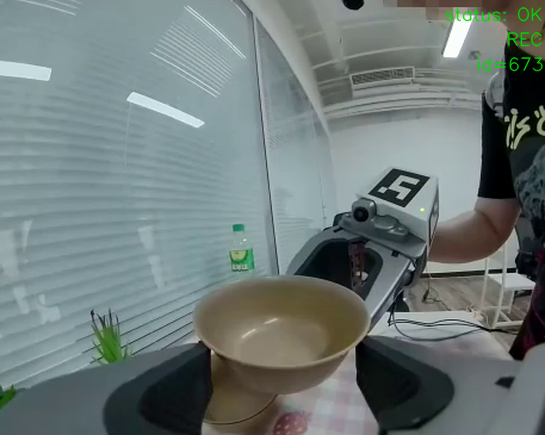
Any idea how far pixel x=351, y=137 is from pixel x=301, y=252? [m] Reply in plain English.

The distance separating pixel x=351, y=137 and pixel x=301, y=252 is roughly 3.07 m.

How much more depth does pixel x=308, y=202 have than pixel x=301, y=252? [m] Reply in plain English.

Compared with pixel x=301, y=252, pixel x=308, y=202 is farther from the lens by 1.11 m.

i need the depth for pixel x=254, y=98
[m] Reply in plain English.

Pixel x=254, y=98 is at a depth of 0.77 m.

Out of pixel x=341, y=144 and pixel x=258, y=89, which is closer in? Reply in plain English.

Out of pixel x=341, y=144 and pixel x=258, y=89, closest to the camera is pixel x=258, y=89.

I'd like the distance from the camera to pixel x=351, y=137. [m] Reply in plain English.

Looking through the camera, pixel x=351, y=137 is about 2.69 m away.

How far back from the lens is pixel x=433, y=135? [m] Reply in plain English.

The camera is separated from pixel x=433, y=135 by 2.23 m.

